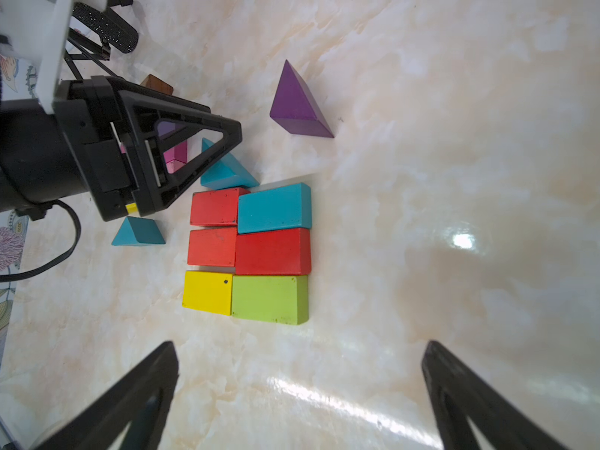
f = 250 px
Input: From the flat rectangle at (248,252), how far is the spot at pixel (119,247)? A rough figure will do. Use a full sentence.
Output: Between the flat rectangle at (248,252) and the spot at pixel (119,247), the distance is 9 in.
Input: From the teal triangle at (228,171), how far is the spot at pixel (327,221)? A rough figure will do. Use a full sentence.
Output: Between the teal triangle at (228,171) and the spot at pixel (327,221), the distance is 3 in.
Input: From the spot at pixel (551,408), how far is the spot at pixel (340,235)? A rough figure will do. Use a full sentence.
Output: Between the spot at pixel (551,408) and the spot at pixel (340,235), the distance is 5 in.
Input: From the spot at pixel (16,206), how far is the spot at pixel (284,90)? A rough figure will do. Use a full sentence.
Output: Between the spot at pixel (16,206) and the spot at pixel (284,90), the distance is 7 in.
